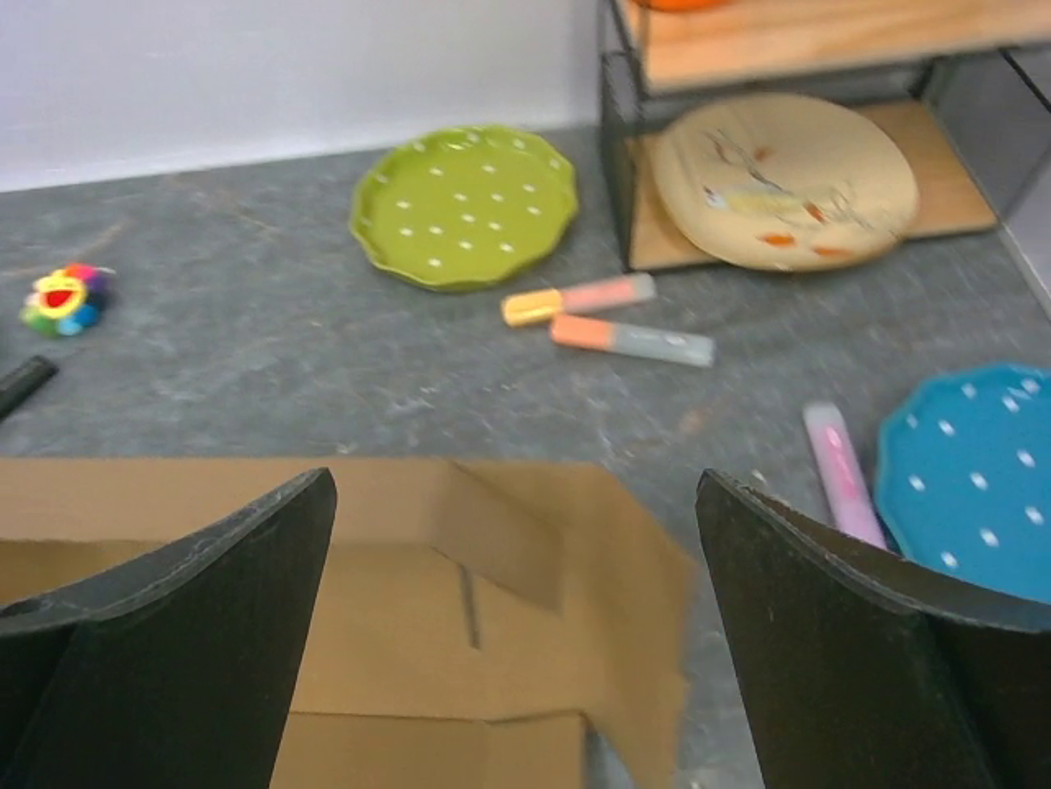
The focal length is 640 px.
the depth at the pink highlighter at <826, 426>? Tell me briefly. Roughly 16.5 inches.
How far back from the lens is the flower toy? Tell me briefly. Somewhere near 21.2 inches.
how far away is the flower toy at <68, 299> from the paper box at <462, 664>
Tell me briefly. Straight line: 18.2 inches.
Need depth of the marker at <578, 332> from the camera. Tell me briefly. Estimated at 18.7 inches.
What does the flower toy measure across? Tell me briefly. About 2.5 inches across.
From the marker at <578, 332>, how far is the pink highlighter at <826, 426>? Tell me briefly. It's about 7.1 inches.
